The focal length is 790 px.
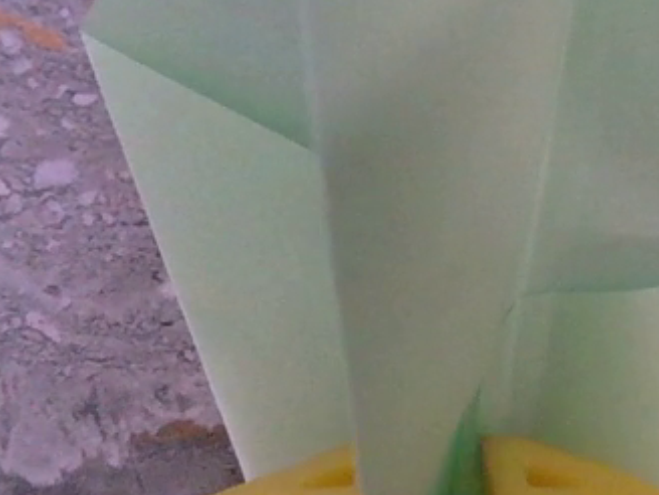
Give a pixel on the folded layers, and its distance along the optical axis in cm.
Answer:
[438,63], 7.9 cm

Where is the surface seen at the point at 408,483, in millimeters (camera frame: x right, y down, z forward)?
(8, 24, 81)

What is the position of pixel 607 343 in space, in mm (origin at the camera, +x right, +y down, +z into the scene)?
(32, 11, 90)

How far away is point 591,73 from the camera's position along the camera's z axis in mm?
81

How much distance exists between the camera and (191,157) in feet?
0.282

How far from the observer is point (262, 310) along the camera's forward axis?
9.1 cm

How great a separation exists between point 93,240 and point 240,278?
16mm

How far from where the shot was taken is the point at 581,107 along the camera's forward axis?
82 millimetres

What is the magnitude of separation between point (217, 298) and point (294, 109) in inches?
0.91

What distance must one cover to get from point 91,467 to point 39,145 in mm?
38

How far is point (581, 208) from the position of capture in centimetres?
8.5

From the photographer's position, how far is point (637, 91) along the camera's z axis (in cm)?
8.1

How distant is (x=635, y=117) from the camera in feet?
0.268

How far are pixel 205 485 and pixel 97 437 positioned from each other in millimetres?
14

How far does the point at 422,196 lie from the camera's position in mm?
82
